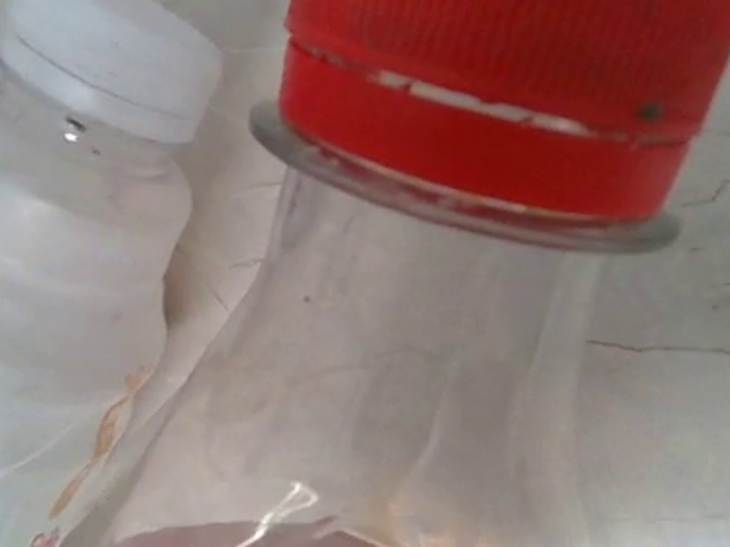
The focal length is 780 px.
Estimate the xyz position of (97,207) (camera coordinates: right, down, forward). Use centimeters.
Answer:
(-4.7, -1.1, 13.3)

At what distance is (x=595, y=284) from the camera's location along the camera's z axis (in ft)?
0.488

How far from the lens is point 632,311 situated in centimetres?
14.7

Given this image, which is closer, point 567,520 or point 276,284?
point 567,520

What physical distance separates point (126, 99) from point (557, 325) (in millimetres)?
89

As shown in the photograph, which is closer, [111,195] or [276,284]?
[111,195]

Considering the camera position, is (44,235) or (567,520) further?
(567,520)

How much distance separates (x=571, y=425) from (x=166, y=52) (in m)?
0.102

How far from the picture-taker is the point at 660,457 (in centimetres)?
14.6

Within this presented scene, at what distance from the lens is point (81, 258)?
0.133 m

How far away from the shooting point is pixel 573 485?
153 mm

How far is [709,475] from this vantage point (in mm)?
143

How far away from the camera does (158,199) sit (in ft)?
0.455

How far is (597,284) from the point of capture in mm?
149

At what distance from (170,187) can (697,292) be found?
3.80 inches

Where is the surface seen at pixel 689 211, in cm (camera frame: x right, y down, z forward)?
(5.7, -1.1, 14.1)

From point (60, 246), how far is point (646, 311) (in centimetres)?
10.6
